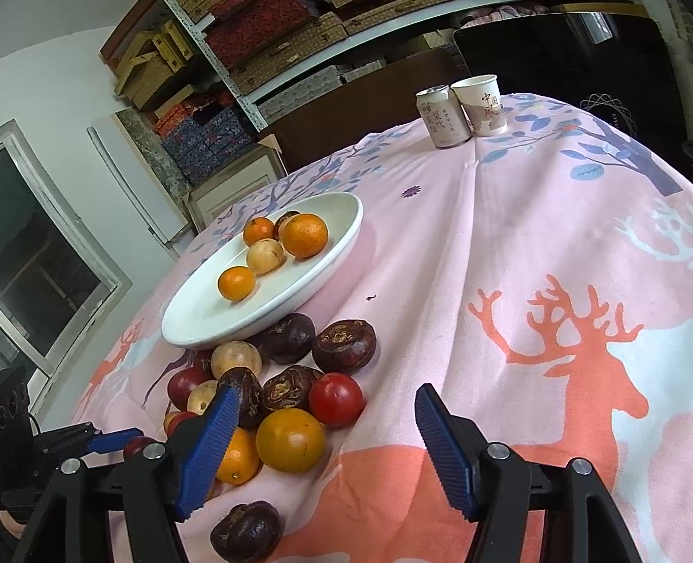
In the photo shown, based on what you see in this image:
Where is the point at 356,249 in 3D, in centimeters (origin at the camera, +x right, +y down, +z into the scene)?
(1.0, -3.1, 30.6)

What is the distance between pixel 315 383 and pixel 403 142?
488 millimetres

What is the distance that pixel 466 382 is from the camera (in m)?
0.145

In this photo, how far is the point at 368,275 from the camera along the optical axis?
264 millimetres

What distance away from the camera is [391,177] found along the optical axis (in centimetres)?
42.2

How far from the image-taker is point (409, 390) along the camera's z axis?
149mm

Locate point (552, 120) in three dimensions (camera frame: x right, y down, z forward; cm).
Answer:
(28.3, -22.6, 31.9)

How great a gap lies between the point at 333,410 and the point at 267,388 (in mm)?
54

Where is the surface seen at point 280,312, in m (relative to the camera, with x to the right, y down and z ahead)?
(-0.049, 0.023, 0.231)

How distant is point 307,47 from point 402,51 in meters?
0.378

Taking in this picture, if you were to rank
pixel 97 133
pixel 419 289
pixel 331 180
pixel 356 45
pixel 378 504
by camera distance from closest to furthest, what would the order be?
1. pixel 378 504
2. pixel 419 289
3. pixel 331 180
4. pixel 356 45
5. pixel 97 133

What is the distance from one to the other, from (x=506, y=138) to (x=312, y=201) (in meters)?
0.279

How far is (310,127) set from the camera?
1198mm

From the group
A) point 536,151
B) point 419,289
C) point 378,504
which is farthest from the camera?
point 536,151

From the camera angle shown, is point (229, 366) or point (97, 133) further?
point (97, 133)

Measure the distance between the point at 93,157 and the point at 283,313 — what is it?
5.318 feet

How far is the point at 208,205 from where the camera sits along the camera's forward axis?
147.9 centimetres

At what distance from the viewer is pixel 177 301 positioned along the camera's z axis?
1.146 feet

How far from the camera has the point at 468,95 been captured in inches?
14.00

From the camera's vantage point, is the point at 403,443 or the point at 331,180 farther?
the point at 331,180

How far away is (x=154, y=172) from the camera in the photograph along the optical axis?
1408 millimetres

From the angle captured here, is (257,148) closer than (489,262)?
No

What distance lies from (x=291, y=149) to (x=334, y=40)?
1.727 ft
